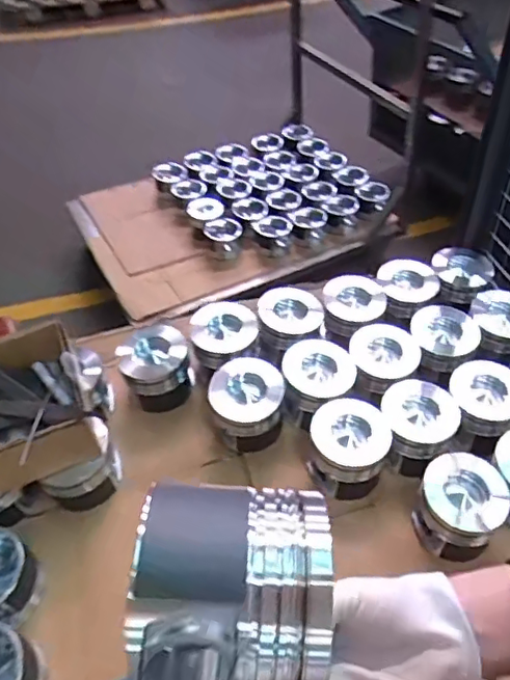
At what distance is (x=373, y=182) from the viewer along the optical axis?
6.587 ft

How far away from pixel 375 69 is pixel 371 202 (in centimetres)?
81.8

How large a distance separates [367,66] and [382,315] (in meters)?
1.918

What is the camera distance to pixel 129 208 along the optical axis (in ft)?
6.697

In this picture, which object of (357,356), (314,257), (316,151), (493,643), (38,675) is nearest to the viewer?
(493,643)

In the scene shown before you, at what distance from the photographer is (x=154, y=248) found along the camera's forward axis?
2001mm

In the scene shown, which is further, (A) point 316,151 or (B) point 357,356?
(A) point 316,151

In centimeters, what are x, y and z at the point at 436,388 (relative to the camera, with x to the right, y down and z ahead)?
(28.4, 7.5, 90.0)

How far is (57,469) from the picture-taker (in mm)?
859

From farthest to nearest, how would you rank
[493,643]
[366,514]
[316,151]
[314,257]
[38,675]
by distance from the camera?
[316,151]
[314,257]
[366,514]
[38,675]
[493,643]

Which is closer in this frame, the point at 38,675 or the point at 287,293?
the point at 38,675

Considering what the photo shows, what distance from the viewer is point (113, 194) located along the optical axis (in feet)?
6.777

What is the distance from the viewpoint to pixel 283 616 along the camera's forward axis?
30.7cm

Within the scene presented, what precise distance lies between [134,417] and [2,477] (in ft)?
0.751

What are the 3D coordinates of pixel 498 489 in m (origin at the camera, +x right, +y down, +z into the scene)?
(0.336, 0.206, 0.798)

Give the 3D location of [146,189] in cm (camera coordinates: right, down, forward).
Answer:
(-38.8, -54.6, 210.6)

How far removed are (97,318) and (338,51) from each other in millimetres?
1587

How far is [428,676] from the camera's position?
0.341 metres

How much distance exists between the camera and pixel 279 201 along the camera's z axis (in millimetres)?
2033

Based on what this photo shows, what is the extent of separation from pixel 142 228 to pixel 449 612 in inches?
71.48

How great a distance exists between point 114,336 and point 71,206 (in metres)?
1.226

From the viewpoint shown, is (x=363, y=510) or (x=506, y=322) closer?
(x=363, y=510)

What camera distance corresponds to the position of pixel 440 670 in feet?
1.122
